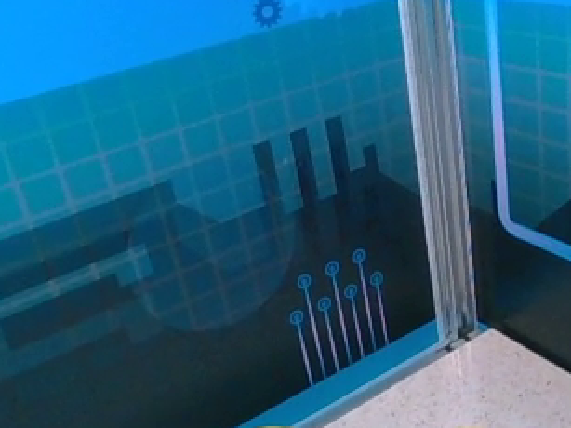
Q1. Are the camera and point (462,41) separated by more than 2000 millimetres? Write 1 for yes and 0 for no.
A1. 0

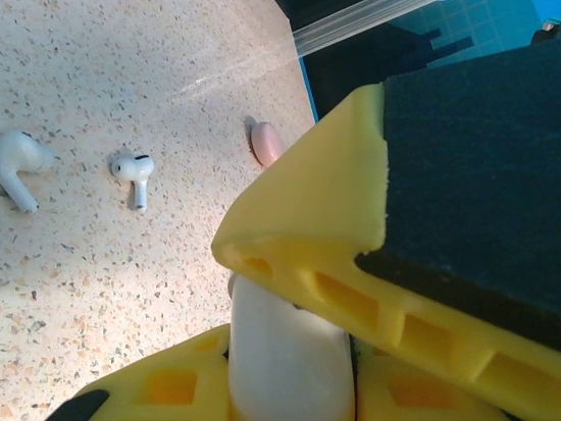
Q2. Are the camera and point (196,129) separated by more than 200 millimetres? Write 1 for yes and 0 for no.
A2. 1

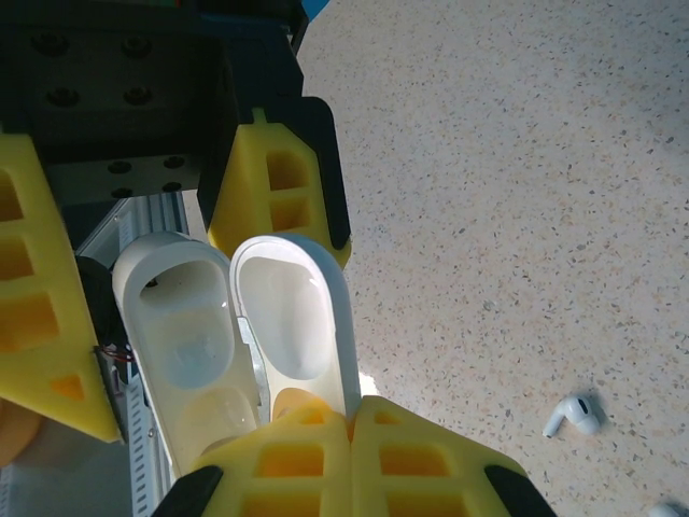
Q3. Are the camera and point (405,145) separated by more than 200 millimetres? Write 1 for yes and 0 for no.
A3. 1

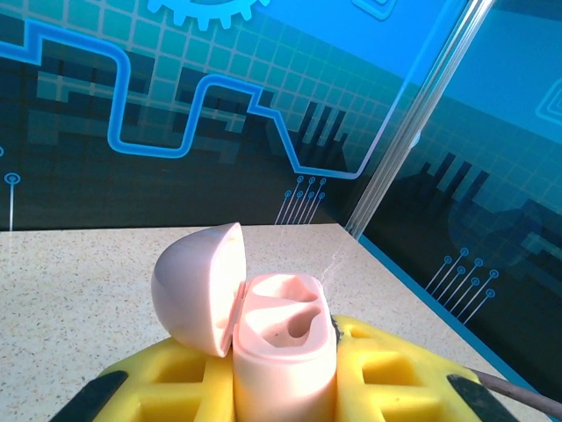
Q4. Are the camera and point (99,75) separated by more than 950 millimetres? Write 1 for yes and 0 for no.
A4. 0

